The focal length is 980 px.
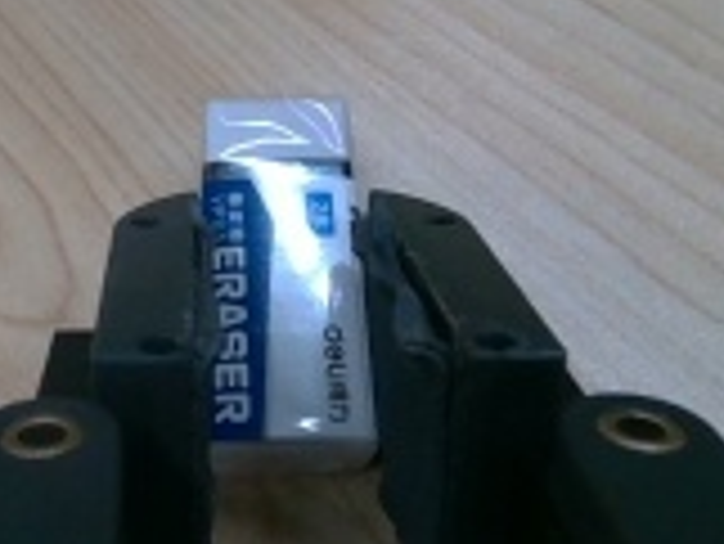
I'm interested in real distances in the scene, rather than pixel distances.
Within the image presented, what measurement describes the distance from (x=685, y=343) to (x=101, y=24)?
8.8 cm

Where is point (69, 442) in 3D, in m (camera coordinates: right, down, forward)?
(-0.020, 0.012, 0.065)

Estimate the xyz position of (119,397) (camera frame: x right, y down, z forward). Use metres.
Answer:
(-0.018, 0.009, 0.070)

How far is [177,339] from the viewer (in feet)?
0.234

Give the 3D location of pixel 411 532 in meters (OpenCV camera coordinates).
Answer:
(0.004, 0.021, 0.082)

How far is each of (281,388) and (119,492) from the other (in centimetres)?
2.7

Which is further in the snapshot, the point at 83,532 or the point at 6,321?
the point at 6,321

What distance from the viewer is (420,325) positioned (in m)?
0.082

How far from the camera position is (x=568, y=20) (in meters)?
0.142

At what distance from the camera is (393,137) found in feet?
0.428

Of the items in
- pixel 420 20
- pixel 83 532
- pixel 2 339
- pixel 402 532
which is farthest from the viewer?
pixel 420 20

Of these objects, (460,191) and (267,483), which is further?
(460,191)

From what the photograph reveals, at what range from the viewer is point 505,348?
76 millimetres

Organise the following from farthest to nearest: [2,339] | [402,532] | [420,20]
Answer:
[420,20]
[2,339]
[402,532]

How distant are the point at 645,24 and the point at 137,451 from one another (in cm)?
10.2

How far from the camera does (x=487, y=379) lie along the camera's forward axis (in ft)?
0.242

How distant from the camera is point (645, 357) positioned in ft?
0.388

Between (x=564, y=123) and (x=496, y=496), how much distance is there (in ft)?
0.227

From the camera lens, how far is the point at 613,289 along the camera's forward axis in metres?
0.122

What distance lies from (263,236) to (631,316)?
5.0 centimetres

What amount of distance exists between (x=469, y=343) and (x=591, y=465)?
1.2 centimetres

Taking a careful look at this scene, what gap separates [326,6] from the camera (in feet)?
0.461

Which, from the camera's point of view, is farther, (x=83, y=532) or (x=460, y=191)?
(x=460, y=191)
